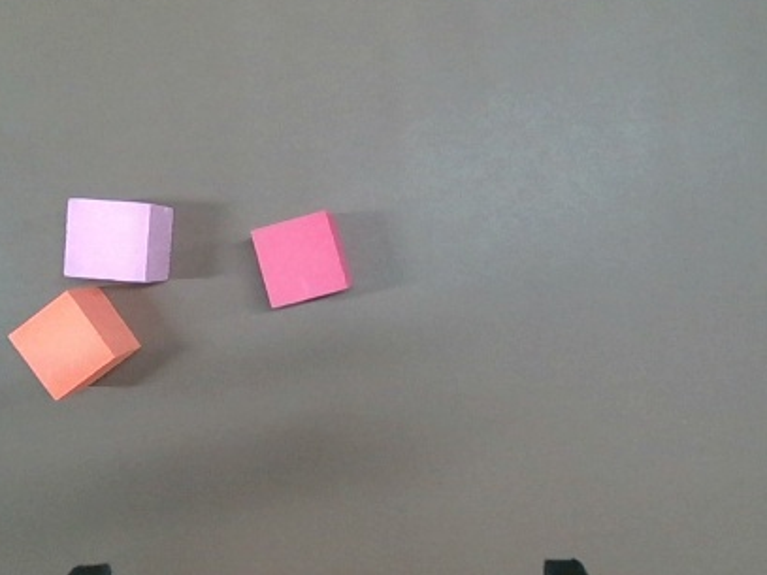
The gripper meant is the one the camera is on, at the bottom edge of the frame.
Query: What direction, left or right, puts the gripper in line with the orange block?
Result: left
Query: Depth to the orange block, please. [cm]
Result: 54.8 centimetres
